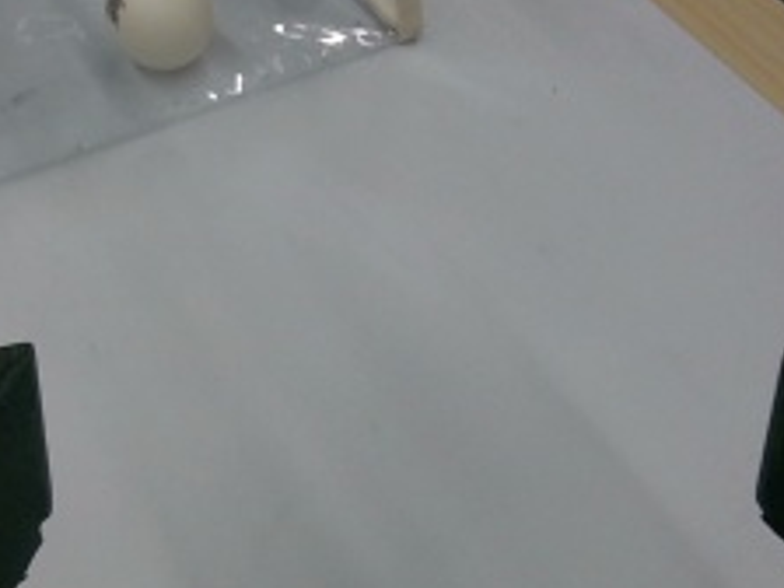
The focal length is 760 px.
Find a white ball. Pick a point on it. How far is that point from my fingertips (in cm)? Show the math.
Where the fingertips would meet: at (398, 368), depth ≈ 11.2 cm
White ball: at (162, 12), depth ≈ 29.1 cm
Ahead = object depth - fingertip depth = 29.1 - 11.2 = 17.9 cm
Right of the fingertips ≈ -7.6 cm
Down from the fingertips ≈ -12.6 cm
Straight-line distance = sqrt(ahead^2 + right^2 + down^2) = sqrt(17.9^2 + (-7.6)^2 + (-12.6)^2) = 23.2 cm
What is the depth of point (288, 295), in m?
0.26
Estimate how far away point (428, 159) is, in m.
0.29
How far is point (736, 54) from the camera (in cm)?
37.6
